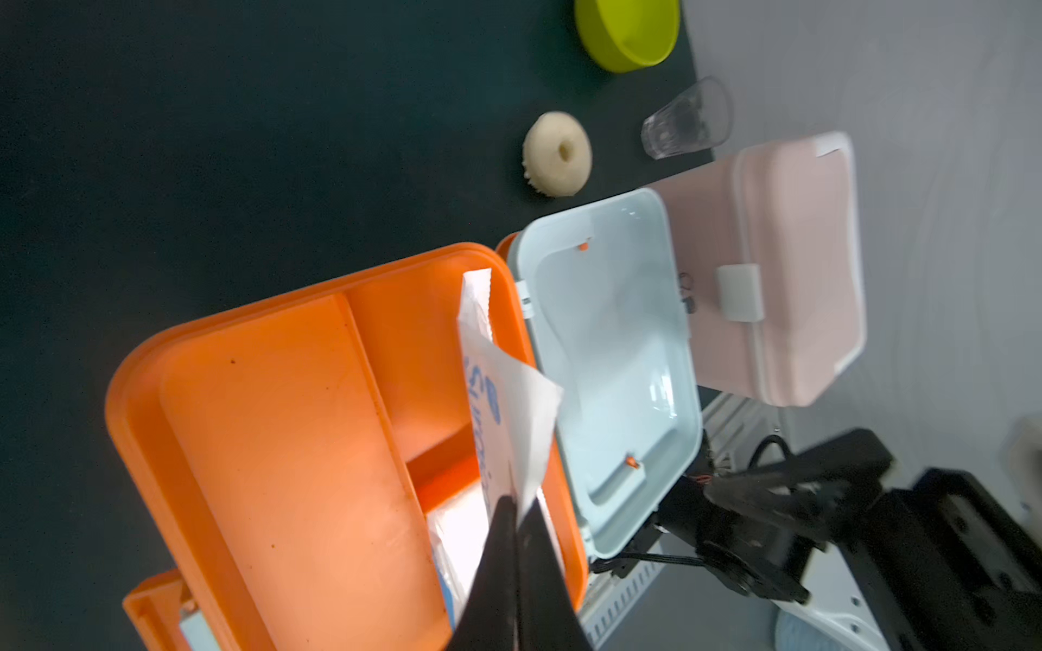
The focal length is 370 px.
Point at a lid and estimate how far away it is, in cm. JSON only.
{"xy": [591, 259], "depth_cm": 26.4}
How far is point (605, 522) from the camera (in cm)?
26.3
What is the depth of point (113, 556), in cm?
20.8
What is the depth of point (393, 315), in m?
0.18
